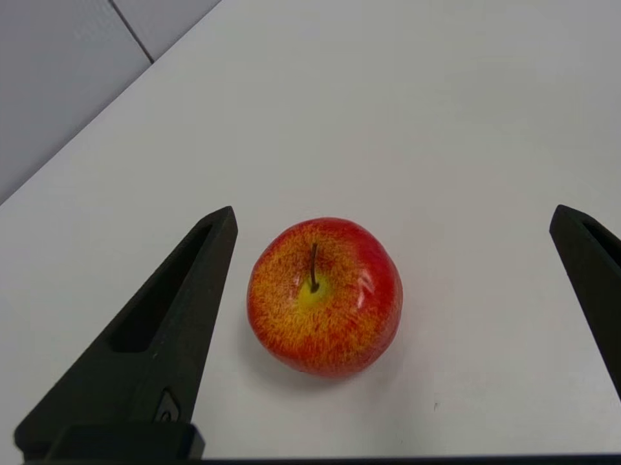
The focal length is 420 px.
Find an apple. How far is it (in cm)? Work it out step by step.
Position in the image: (325, 283)
Opposite edges: (270, 243), (381, 354)
Apparent size = sqrt((381 - 270)^2 + (354 - 243)^2) = 157 px
True size ≈ 7.6 cm
Depth = focal length * true size / apparent size = 420 * 7.6 / 157 = 20.3 cm
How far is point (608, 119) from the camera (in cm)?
29.2
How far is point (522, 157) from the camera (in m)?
0.287
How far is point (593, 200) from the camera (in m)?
0.264
